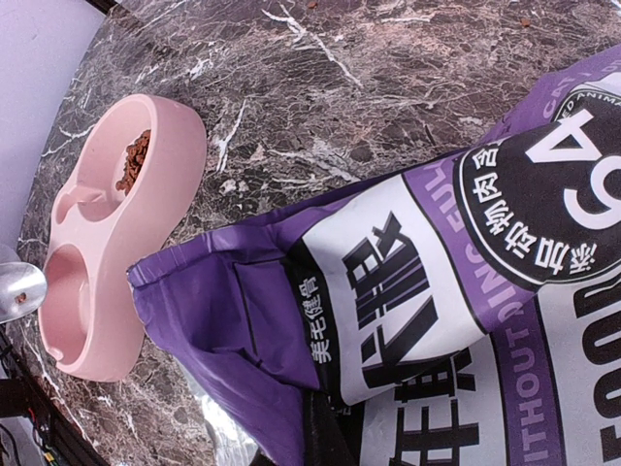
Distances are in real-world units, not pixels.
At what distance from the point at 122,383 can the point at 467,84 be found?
0.402 meters

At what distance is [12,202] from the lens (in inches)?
17.80

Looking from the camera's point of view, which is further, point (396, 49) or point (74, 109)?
point (74, 109)

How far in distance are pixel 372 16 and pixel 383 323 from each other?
0.267 metres

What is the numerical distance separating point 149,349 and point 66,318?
135 mm

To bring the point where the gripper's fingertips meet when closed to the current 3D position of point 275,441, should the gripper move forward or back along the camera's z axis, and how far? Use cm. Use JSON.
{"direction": "back", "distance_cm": 3.2}

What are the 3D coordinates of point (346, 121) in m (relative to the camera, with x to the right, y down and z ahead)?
(0.033, -0.082, 0.234)

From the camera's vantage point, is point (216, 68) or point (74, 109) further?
point (74, 109)

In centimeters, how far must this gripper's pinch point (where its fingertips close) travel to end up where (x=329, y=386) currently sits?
1.0

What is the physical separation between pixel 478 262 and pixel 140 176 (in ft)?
0.809

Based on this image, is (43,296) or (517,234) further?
(43,296)

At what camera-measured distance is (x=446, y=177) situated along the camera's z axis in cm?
8.9

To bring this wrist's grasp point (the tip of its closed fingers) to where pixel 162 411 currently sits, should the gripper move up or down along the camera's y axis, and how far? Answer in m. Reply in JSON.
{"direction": "down", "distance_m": 0.107}

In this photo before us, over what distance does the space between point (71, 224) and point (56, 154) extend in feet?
0.892

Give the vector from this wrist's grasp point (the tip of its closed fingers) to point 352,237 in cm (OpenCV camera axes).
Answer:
(1.5, -5.1, 0.8)

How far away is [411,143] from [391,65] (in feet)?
0.231

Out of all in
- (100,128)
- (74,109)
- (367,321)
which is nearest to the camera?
(367,321)

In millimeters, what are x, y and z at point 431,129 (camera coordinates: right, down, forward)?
(88, -71, 207)

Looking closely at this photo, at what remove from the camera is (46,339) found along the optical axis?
0.901 ft

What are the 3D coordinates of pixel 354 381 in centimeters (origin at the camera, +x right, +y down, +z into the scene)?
(1.6, 4.4, 9.2)

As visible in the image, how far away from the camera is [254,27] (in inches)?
11.76

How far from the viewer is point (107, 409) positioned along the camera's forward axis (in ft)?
0.930

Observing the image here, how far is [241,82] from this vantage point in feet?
0.941

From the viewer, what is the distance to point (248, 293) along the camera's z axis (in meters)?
0.102

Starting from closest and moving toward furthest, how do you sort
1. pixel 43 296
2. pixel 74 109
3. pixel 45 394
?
pixel 43 296, pixel 45 394, pixel 74 109

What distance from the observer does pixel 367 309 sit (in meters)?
0.093

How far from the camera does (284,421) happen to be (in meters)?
0.071
